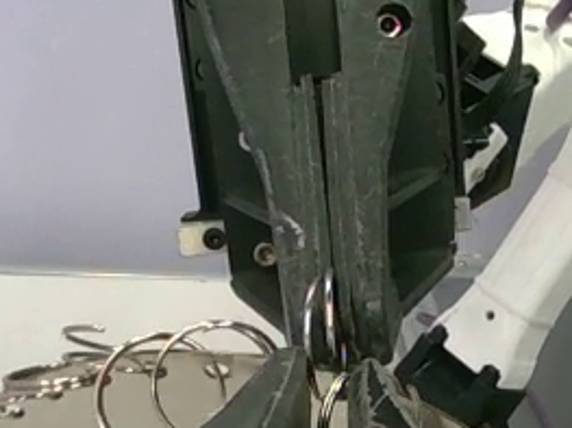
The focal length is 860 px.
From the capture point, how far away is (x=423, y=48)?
8.23 inches

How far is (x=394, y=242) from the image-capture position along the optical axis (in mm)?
209

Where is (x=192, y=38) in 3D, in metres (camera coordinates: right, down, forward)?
(-0.023, -0.044, 0.220)

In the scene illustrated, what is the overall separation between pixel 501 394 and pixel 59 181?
467 millimetres

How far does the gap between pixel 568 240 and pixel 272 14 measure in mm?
376

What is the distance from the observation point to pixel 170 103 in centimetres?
78.4

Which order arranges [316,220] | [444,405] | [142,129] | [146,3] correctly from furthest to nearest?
[142,129] > [146,3] > [444,405] > [316,220]

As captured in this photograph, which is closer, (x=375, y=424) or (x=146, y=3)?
(x=375, y=424)

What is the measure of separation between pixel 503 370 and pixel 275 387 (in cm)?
45.7

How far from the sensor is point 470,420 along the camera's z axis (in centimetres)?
55.3

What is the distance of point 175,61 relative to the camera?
76.2cm

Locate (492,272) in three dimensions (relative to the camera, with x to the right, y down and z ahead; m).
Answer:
(0.139, 0.039, 0.564)

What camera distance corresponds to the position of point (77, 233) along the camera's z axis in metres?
0.860

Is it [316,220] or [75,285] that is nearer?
[316,220]

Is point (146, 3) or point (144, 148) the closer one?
point (146, 3)

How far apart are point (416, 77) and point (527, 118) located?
0.604ft

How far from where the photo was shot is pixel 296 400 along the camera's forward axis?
0.127m

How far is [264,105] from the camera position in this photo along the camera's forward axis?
18.8 centimetres

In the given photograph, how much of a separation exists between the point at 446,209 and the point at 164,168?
621 mm

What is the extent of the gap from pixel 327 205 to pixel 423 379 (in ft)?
1.389

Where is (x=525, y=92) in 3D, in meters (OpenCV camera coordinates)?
(0.101, -0.051, 0.359)

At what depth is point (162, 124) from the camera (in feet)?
2.613

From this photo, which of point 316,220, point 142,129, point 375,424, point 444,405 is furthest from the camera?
point 142,129
